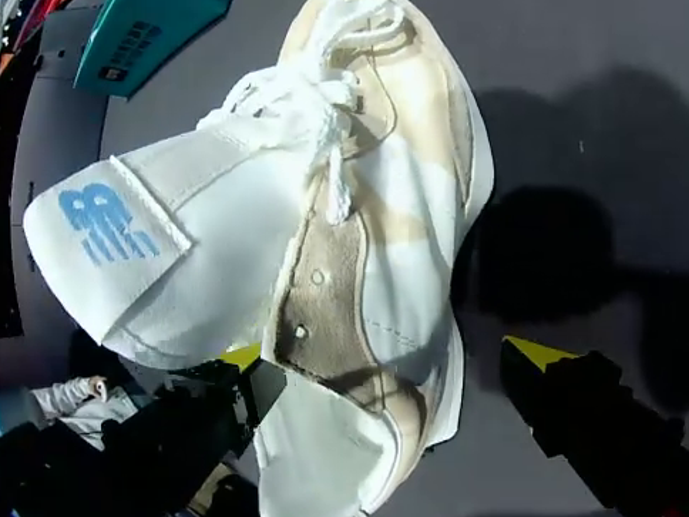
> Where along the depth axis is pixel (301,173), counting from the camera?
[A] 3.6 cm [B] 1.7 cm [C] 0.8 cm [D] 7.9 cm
D
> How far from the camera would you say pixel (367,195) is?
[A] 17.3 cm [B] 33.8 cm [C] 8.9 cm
C
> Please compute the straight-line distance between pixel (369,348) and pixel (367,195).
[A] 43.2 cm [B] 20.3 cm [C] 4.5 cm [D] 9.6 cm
C
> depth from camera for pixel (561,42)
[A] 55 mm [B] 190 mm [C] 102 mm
C
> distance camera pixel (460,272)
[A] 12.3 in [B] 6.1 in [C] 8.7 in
B
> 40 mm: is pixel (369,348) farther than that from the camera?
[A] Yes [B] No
A
